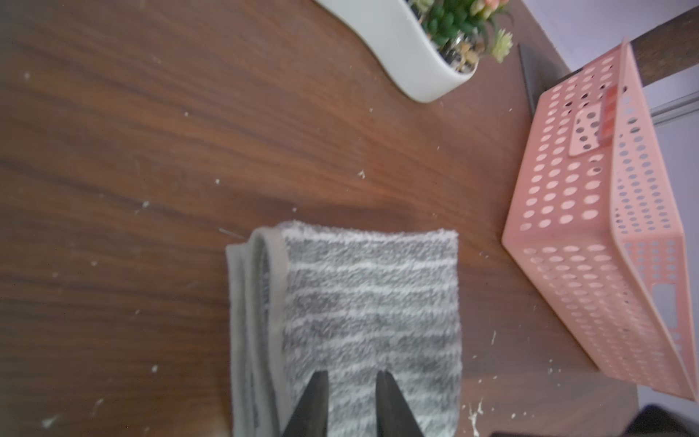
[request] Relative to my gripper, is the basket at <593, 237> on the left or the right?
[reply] right
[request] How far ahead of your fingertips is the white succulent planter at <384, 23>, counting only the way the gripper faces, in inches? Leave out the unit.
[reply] 5.4
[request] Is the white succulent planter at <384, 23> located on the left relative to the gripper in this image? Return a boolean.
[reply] False
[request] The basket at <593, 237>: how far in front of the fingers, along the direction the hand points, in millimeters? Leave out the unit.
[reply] 99
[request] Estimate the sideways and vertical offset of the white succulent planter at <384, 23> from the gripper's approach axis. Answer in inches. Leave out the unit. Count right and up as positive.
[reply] (0.9, 5.2)
